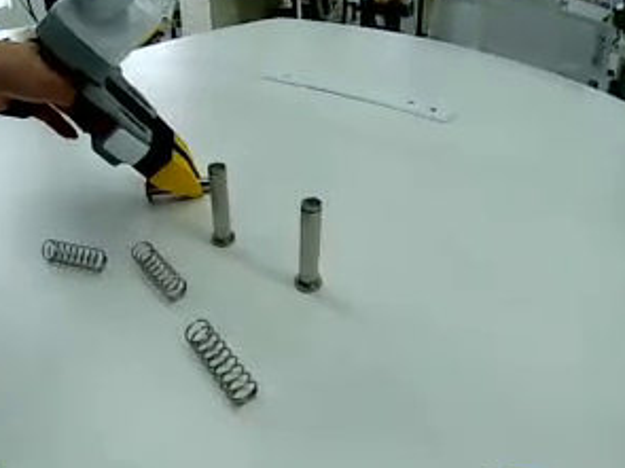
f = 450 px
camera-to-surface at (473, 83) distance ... 712 mm
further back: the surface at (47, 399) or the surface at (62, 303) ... The surface at (62, 303)
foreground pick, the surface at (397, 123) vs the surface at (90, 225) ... The surface at (90, 225)
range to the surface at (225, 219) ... 297 mm
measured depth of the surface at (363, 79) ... 668 mm
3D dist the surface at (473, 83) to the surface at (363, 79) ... 205 mm
